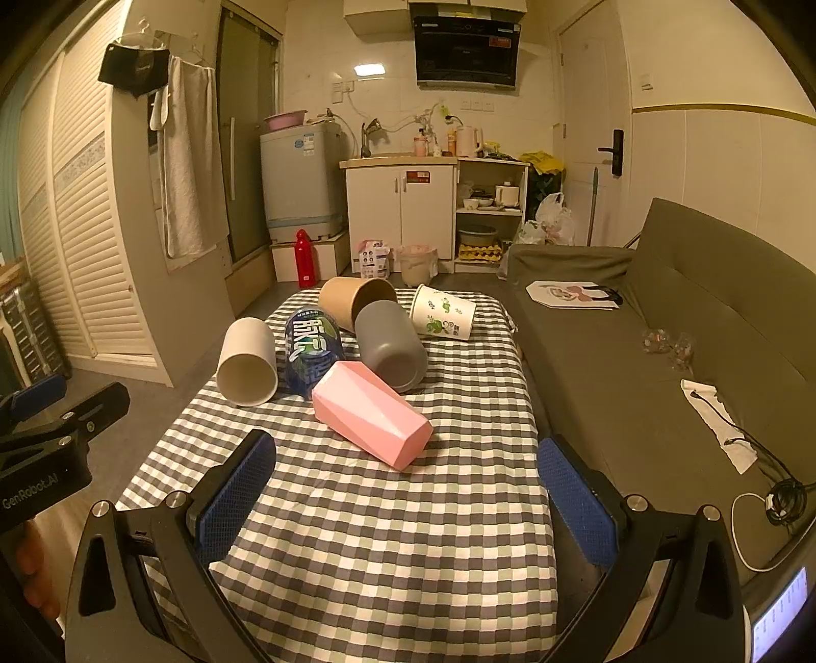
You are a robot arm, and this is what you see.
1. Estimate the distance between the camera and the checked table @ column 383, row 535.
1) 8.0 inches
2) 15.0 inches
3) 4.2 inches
1
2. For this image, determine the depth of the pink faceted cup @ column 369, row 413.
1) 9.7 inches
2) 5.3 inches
1
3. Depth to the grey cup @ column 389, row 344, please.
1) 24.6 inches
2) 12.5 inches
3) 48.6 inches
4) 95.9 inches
2
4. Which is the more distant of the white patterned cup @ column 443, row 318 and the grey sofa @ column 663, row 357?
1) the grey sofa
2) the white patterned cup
1
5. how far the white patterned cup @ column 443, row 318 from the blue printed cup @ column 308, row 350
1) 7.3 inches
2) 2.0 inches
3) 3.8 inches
1
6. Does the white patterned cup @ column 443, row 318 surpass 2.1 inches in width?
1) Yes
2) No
1
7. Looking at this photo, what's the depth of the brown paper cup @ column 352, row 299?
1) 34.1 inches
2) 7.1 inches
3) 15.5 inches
3
